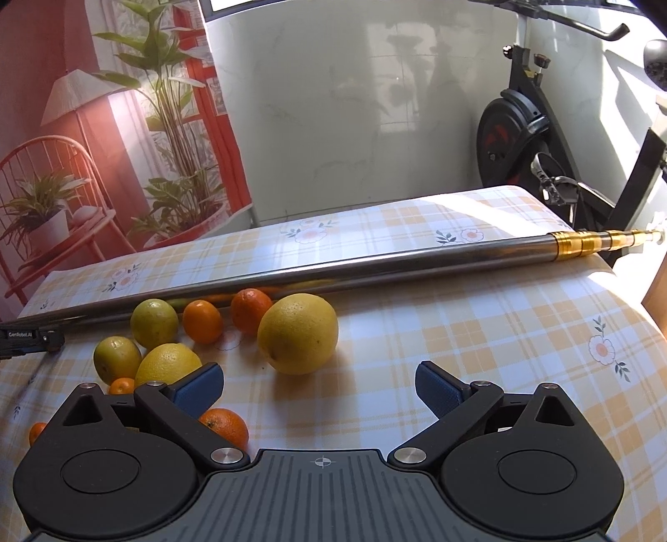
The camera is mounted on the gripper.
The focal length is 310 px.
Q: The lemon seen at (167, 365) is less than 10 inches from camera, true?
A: yes
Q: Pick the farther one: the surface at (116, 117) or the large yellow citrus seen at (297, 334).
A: surface at (116, 117)
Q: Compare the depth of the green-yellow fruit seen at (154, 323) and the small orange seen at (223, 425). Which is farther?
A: green-yellow fruit
